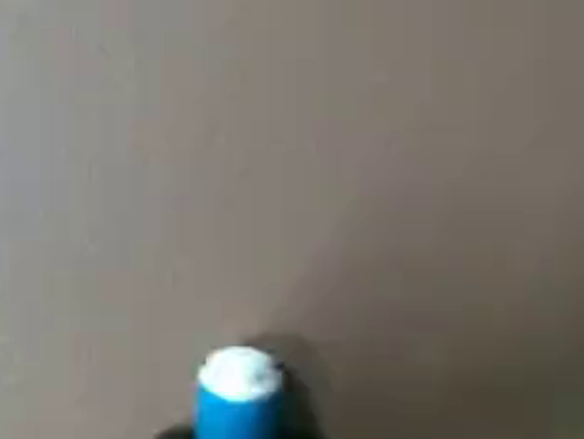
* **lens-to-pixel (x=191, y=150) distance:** 13.9 centimetres
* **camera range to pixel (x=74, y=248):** 14.4 centimetres
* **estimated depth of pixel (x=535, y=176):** 13.9 centimetres
